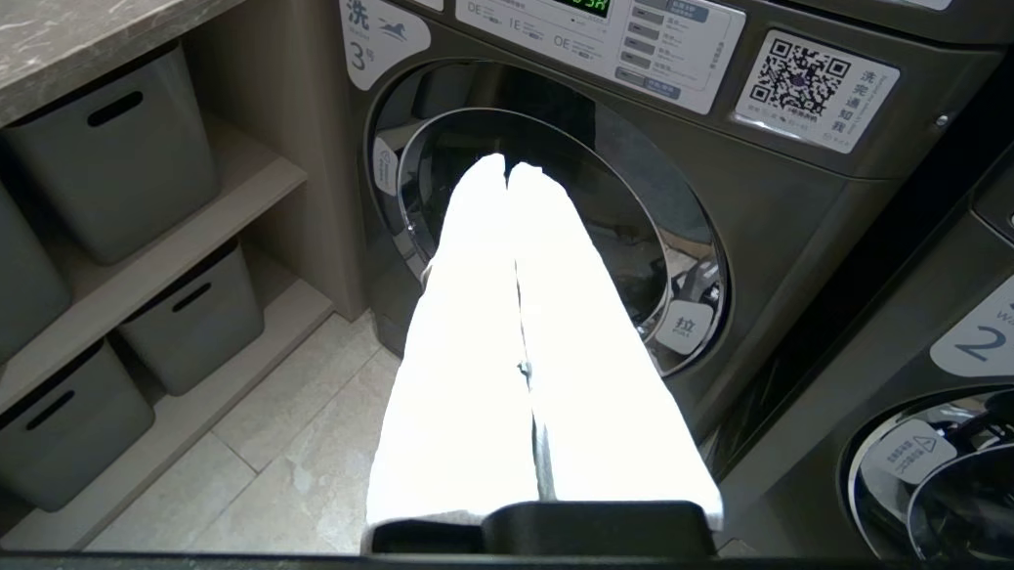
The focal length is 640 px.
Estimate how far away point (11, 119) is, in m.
0.645
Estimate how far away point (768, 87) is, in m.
0.539
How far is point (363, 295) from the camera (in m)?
1.391
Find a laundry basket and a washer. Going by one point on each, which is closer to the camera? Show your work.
Laundry basket: pixel (110, 149), depth: about 83.9 cm
Washer: pixel (732, 119), depth: about 57.4 cm
Depths: 57.4 < 83.9
Closer to the camera: washer
